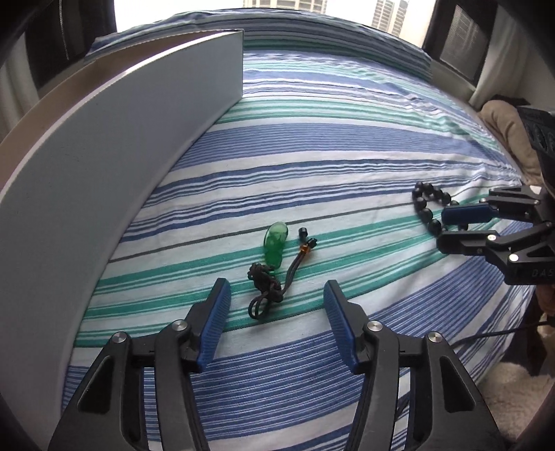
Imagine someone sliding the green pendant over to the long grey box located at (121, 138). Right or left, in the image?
Left.

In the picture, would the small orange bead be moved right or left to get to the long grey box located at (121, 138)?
Left.

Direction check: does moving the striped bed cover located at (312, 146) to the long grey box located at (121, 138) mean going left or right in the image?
Left.

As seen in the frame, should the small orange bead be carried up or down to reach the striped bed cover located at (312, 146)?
Up.

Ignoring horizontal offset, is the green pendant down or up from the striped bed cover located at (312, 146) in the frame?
Down.

